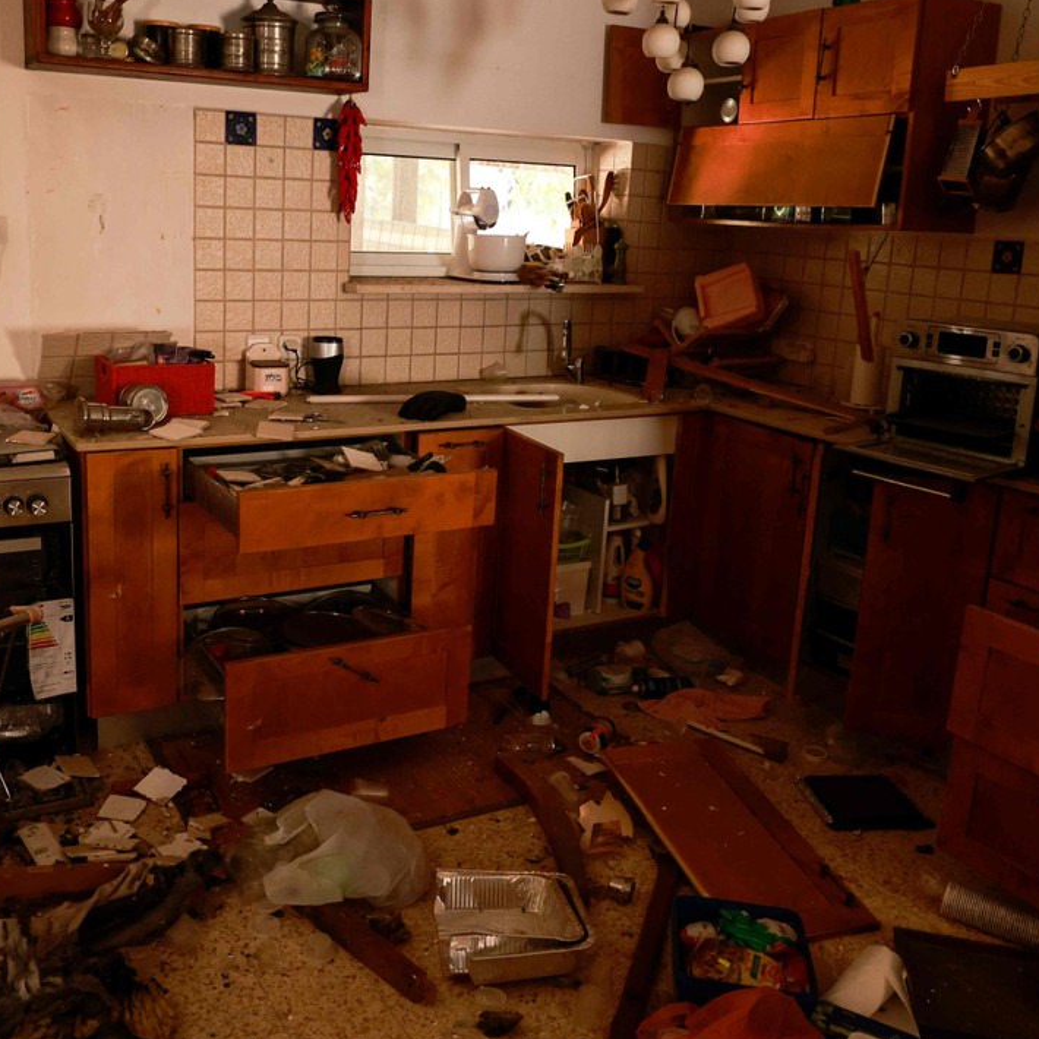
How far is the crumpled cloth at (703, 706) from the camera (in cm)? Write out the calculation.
Opposite edges: (637, 704), (767, 704)
Physical size ≈ 39.2 cm
Size in pixels = 767 − 637 = 130 px
Focal length ≈ 1070 px
Depth = focal length × physical size ÷ size in pixels = 1070 × 39.2 ÷ 130 = 322.6 cm
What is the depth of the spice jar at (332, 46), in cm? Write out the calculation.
Opposite edges: (332, 3), (332, 79)
Physical size ≈ 22.4 cm
Size in pixels = 79 − 3 = 76 px
Depth = focal length × physical size ÷ size in pixels = 1070 × 22.4 ÷ 76 = 315.4 cm
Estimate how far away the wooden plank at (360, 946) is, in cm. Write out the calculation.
Opposite edges: (320, 905), (432, 1002)
Physical size ≈ 29.5 cm
Size in pixels = √((432 − 320)² + (1002 − 905)²) = 148 px
Depth = focal length × physical size ÷ size in pixels = 1070 × 29.5 ÷ 148 = 213.3 cm
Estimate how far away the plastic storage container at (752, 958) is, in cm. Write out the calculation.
Opposite edges: (671, 954), (811, 954)
Physical size ≈ 26.3 cm
Size in pixels = 811 − 671 = 140 px
Depth = focal length × physical size ÷ size in pixels = 1070 × 26.3 ÷ 140 = 201.0 cm
